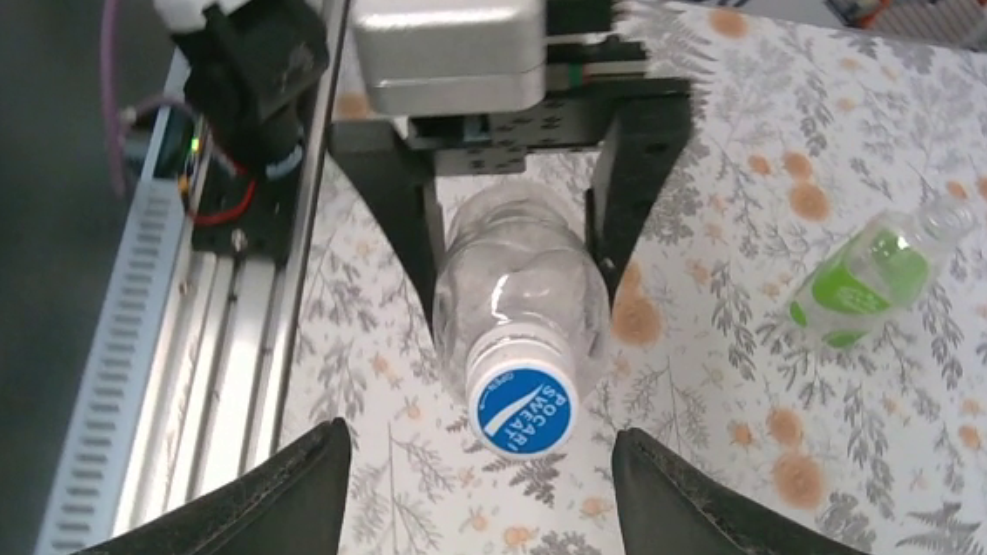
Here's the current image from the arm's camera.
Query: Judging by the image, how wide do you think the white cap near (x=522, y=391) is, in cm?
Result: I'd put it at 2.7 centimetres.
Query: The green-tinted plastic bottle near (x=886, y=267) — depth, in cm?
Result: Maybe 45.7 centimetres.
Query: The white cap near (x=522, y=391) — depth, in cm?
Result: Roughly 17.5 centimetres from the viewpoint.
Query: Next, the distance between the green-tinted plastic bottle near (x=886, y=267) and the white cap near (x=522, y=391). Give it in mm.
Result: They're about 388 millimetres apart.
